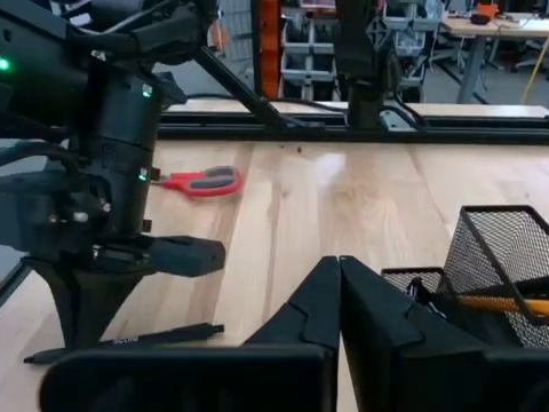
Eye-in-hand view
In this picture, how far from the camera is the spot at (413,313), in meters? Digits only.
0.066
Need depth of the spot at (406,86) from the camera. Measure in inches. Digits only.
77.8
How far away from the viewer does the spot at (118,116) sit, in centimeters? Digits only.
24.7
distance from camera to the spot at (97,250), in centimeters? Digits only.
24.1
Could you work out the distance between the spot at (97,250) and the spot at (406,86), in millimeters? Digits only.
2046
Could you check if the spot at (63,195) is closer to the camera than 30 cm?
Yes
